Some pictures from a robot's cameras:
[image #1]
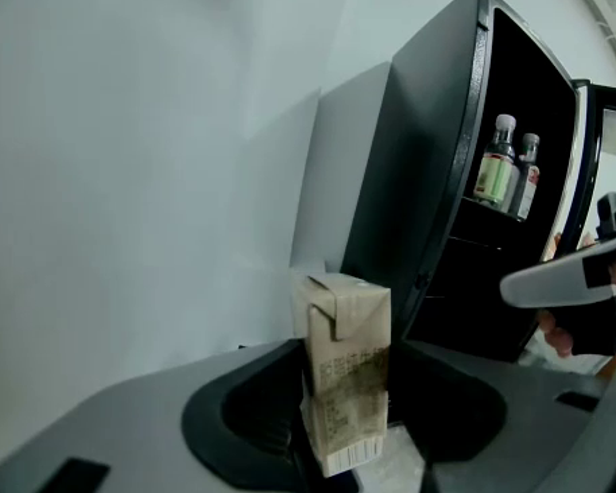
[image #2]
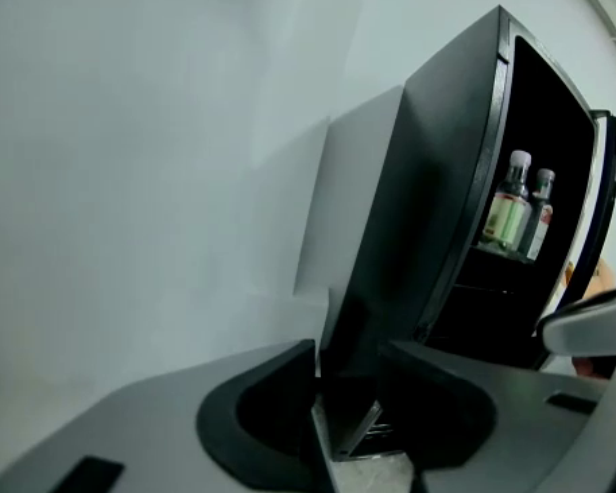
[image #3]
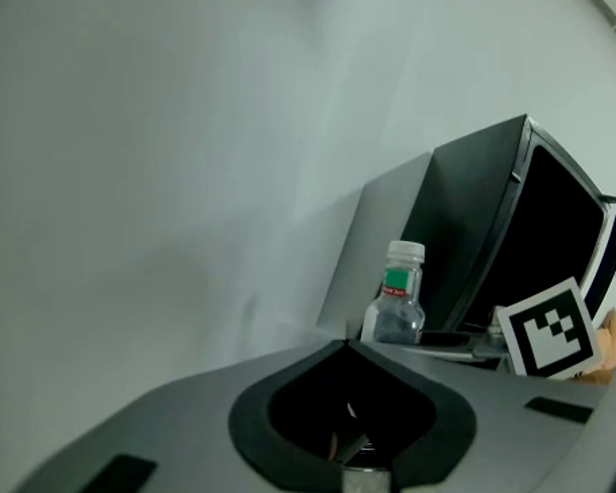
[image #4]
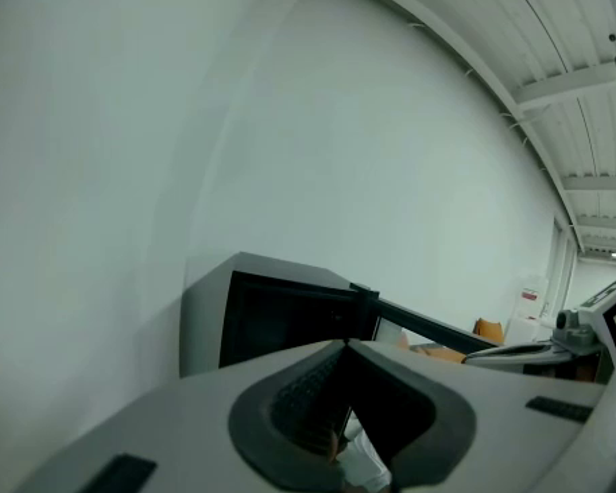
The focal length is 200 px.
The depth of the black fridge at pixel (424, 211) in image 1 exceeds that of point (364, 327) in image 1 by 19 centimeters.
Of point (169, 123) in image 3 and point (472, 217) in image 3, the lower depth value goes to point (169, 123) in image 3.
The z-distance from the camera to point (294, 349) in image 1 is 8 centimeters.
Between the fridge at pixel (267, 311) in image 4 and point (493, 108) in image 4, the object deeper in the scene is point (493, 108) in image 4.
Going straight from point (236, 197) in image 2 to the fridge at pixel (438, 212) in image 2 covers 41 centimeters.
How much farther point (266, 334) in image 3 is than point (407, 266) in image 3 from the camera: 48 centimeters.
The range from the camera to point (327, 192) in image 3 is 53 centimeters.
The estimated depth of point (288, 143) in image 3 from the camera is 33 centimeters.
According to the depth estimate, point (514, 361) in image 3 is 8 centimeters from the camera.
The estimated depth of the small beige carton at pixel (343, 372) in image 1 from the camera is 8 centimeters.
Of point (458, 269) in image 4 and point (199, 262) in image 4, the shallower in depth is point (199, 262) in image 4.
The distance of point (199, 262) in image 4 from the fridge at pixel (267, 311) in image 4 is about 38 centimeters.
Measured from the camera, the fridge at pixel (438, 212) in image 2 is 25 centimeters away.
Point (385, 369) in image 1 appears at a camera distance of 8 centimeters.
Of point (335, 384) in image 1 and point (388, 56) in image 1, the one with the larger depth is point (388, 56) in image 1.
